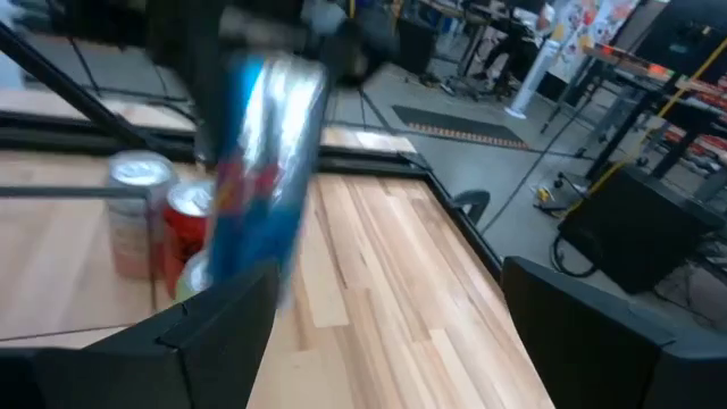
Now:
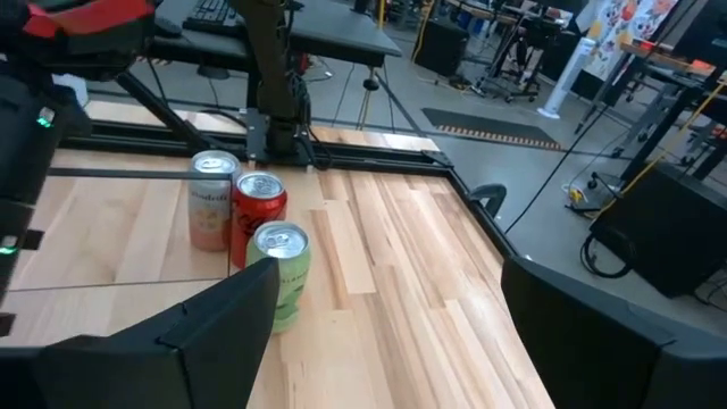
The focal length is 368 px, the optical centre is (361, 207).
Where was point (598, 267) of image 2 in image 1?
[565, 267]
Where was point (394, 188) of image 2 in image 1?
[368, 194]
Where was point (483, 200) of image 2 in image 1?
[465, 207]
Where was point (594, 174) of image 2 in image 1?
[560, 174]
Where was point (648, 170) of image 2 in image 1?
[613, 172]
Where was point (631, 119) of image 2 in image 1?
[593, 121]
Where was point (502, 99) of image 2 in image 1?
[471, 98]
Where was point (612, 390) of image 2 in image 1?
on the gripper
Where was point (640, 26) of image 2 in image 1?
[599, 31]
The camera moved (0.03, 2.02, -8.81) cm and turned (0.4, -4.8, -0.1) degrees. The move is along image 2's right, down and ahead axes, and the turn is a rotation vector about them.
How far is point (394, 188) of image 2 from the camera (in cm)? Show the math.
Match in image 1: (368, 194)
Lens distortion: small
Without the rotation = (368, 194) rotated by (-0.4, 4.8, 0.1) degrees = (399, 197)
Disparity in y = 197 - 188 = 9 px, too small to triangulate
Depth ≈ 72.9 cm
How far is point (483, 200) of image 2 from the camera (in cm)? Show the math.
Match in image 1: (465, 207)
Lens distortion: small
Without the rotation = (465, 207) rotated by (-0.4, 4.8, 0.1) degrees = (499, 210)
Disparity in x = 499 - 483 = 16 px
Pixels from centre = 499 - 361 = 138 px
Depth = (focal length * move right - pixels from centre * move ahead) / disparity = (368 * 0.03 - 138 * (-8.81)) / 16 = (11.04 - (-1215.78)) / 16 = 1226.82 / 16 = 76.7 cm
